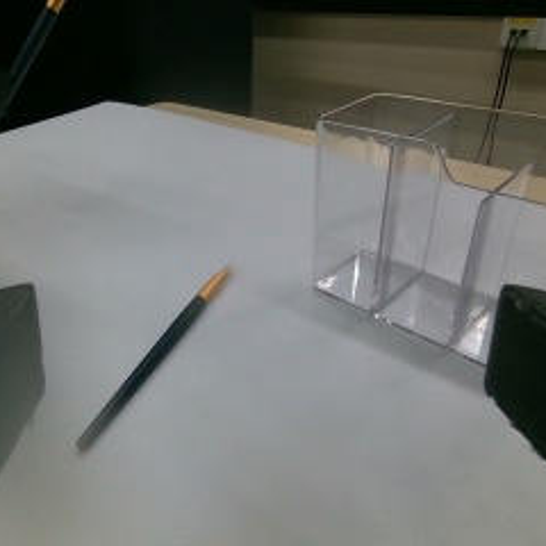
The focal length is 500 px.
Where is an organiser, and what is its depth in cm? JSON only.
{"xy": [474, 196], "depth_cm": 19.6}
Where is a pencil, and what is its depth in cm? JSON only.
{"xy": [183, 321], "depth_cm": 26.4}
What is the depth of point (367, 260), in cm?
25.2
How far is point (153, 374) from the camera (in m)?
0.24
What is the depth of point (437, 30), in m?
1.35
